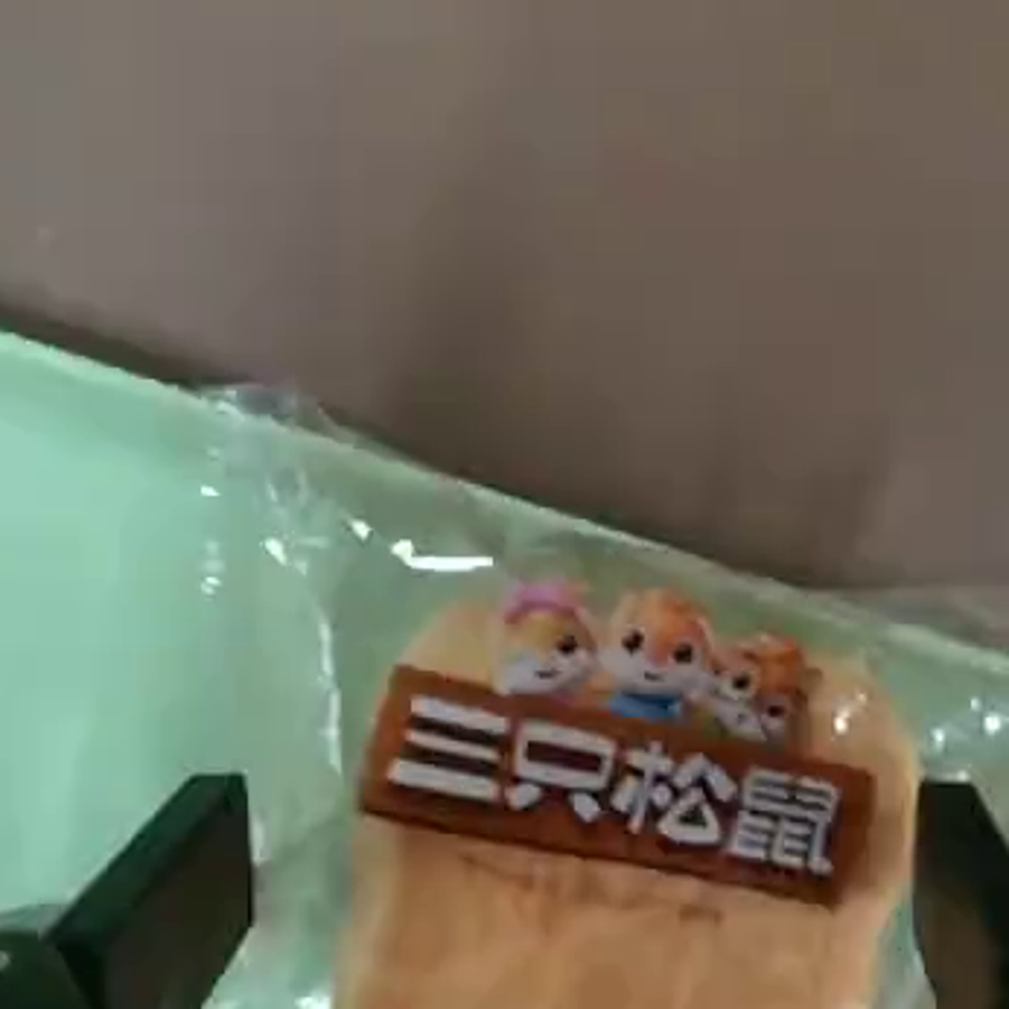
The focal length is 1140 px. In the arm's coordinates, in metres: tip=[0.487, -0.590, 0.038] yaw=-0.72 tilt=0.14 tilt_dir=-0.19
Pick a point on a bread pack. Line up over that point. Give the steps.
Bread pack: at (619, 943)
Going straight down, the gripper lands at: (589, 796)
Error right in the image ≈ 0.003 m
Error up in the image ≈ -0.017 m
Image right, in the arm's axes = (cos(yaw), sin(yaw)) = (cos(-0.72), sin(-0.72)) = (0.752, -0.659)
Image up, in the arm's axes = (-sin(yaw), cos(yaw)) = (0.659, 0.752)
Move = error right × image right + error up × image up = 0.003 × (0.752, -0.659) + (-0.017) × (0.659, 0.752) = (-0.009, -0.015) m
Goal = tip + move = (0.487, -0.590) + (-0.009, -0.015) = (0.478, -0.605) m
Length of the move = √((-0.009)² + (-0.015)²) = 0.017 m
Lined up before the move (within 0.02 m)? 0.017 < 0.02, so yes
